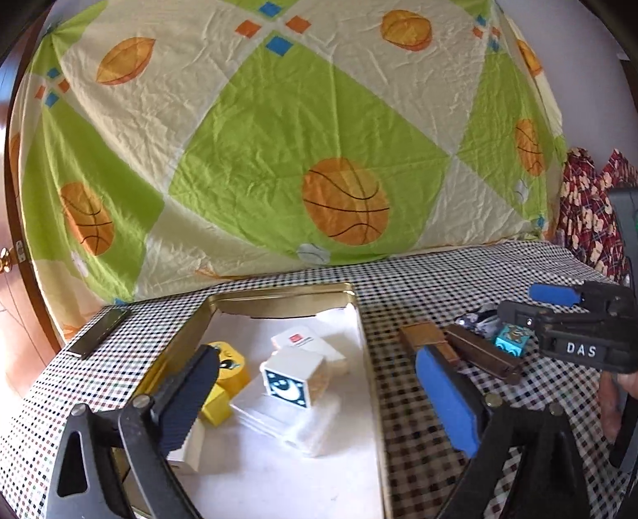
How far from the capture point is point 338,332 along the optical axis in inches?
11.50

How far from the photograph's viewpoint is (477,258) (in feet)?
1.519

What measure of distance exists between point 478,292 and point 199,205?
1.593 ft

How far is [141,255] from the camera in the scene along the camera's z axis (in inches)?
15.72

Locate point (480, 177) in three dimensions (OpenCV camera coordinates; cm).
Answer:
(35.6, -18.7, 45.9)

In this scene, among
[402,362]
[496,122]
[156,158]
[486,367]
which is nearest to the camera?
[486,367]

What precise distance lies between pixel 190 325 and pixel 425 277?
14.74 inches

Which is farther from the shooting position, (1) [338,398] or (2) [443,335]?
(2) [443,335]

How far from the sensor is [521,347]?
178 mm

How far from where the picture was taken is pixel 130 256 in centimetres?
39.1

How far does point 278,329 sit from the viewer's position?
12.17 inches

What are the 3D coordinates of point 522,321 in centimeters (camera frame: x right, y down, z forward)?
(15.3, 4.3, 14.1)

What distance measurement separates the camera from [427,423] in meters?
0.161

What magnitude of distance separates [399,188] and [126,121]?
1.706 feet

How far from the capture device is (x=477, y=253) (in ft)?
1.571

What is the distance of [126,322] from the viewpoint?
0.362 meters

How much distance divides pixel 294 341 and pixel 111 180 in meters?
0.448

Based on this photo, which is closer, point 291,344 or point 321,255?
point 291,344

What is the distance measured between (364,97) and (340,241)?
0.881 ft

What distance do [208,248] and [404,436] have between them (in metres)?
0.422

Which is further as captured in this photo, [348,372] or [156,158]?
[156,158]

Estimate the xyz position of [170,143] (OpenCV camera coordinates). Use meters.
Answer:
(-0.247, -0.200, 0.343)

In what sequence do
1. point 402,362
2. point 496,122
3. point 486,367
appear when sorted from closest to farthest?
point 486,367, point 402,362, point 496,122
